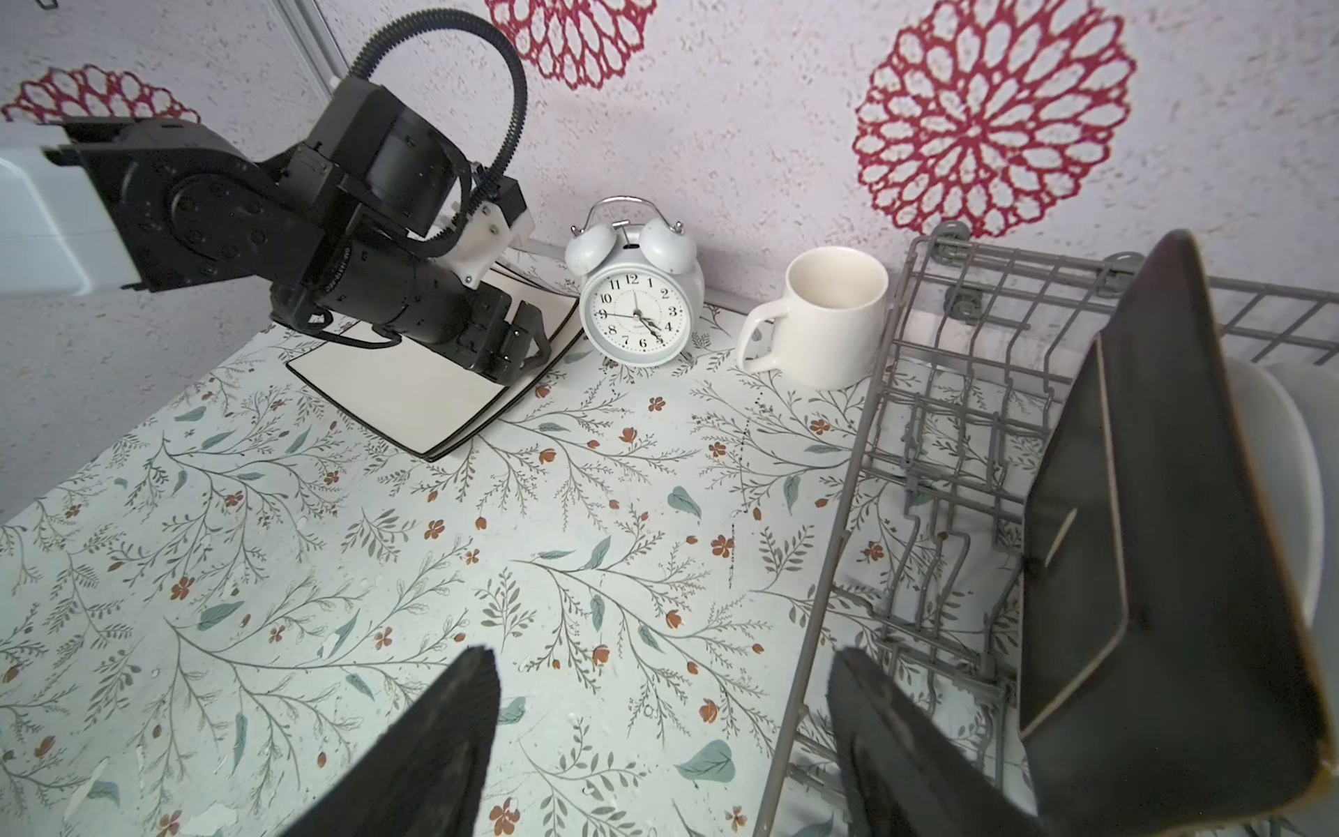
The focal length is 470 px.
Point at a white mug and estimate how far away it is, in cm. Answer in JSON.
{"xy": [830, 312], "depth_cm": 36.2}
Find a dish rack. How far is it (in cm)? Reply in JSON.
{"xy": [997, 315], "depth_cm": 41.7}
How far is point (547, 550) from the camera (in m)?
0.367
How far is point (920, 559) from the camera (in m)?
0.331
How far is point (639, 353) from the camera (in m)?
0.454
